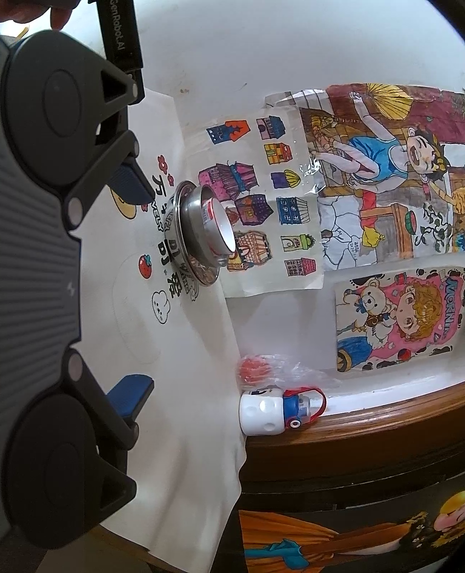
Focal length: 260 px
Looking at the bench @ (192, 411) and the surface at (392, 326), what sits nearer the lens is the bench @ (192, 411).
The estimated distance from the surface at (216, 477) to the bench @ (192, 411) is 154 mm.
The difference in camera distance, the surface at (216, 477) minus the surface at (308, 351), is -230 mm.
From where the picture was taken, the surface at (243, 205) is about 501 mm away.
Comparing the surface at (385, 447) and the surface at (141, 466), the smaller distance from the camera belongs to the surface at (141, 466).
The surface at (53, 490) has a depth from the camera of 37 mm.
